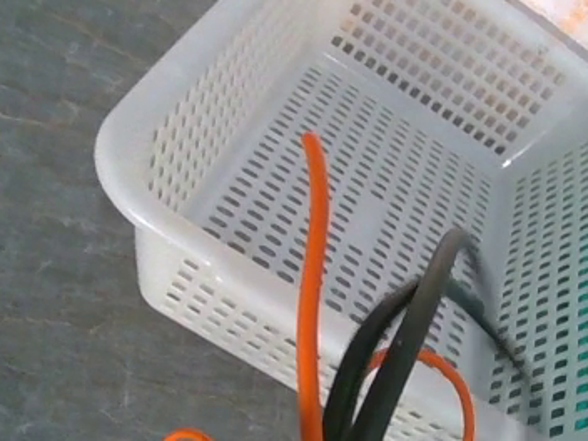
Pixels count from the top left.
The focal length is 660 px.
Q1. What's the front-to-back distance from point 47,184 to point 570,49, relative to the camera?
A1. The gap is 5.5 inches.

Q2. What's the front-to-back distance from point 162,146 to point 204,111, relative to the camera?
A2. The gap is 1.8 inches.

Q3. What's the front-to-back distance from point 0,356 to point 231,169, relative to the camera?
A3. The gap is 4.4 inches.

